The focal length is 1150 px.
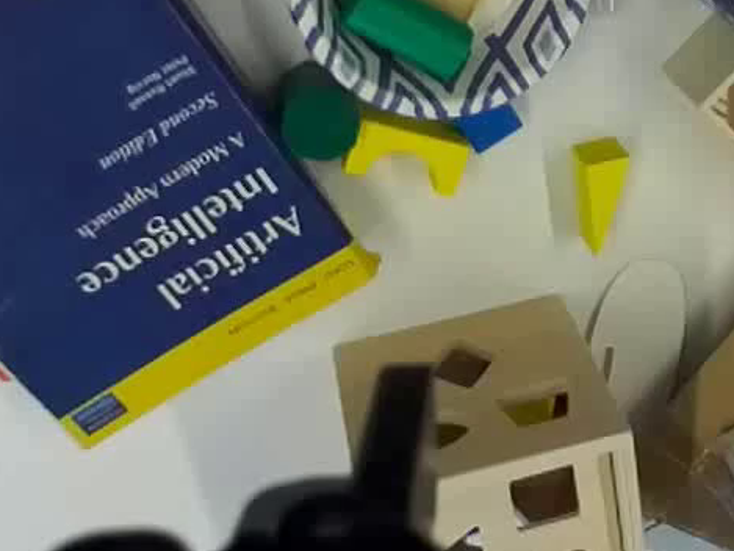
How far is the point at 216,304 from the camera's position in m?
0.61

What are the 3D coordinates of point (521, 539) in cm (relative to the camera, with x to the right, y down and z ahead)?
(7.8, 13.3, 57.4)

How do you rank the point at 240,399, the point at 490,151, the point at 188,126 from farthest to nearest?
the point at 240,399
the point at 490,151
the point at 188,126

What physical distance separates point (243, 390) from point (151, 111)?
19.8 cm

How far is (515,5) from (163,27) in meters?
0.18

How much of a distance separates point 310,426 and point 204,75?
0.801 ft

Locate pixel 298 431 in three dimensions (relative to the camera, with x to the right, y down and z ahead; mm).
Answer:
(-40, 94, 705)

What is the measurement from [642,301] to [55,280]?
13.15 inches

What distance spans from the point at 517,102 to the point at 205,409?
255mm

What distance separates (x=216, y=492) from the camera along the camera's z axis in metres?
0.72

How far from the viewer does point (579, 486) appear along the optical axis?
1.854 ft

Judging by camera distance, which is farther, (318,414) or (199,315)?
(318,414)

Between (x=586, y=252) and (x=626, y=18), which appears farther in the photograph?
(x=586, y=252)

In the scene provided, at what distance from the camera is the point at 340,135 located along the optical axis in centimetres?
57.7

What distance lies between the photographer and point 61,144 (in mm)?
557

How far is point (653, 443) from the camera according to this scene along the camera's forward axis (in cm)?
72.2

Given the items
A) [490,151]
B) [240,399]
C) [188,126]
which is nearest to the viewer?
[188,126]

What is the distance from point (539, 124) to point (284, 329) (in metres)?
0.18

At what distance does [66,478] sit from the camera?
0.70 meters

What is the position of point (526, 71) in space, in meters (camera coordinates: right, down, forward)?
(0.081, -0.104, 0.576)

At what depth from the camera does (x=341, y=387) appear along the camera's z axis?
2.178 feet

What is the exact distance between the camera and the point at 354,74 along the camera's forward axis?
56.4cm

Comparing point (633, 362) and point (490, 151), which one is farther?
point (633, 362)
